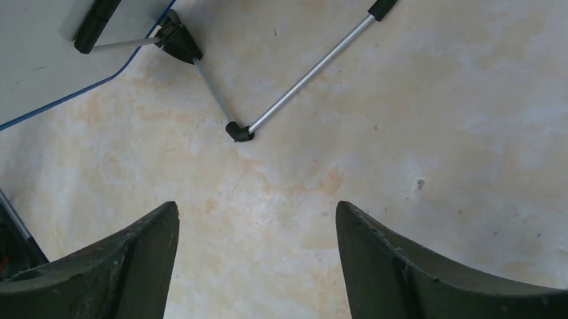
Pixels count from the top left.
Question: How far laterally do the gripper fingers have to travel to be aligned with the whiteboard at <9, 48>, in mm?
Answer: Left: 117 mm

Question: Is the whiteboard at <9, 48> beyond where the jaws end up after a 30 mm advance along their pointing direction? Yes or no?
Answer: Yes

